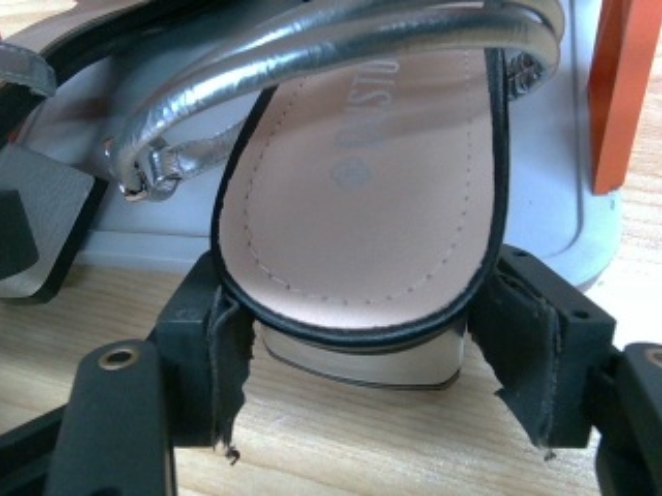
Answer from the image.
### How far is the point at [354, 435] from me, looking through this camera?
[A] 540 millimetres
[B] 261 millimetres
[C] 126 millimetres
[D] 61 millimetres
C

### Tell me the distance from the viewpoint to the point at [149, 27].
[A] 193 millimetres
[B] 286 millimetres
A

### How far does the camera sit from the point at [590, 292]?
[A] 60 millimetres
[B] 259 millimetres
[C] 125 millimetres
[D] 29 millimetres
C

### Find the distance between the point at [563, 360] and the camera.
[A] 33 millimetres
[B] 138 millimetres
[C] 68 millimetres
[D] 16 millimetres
C

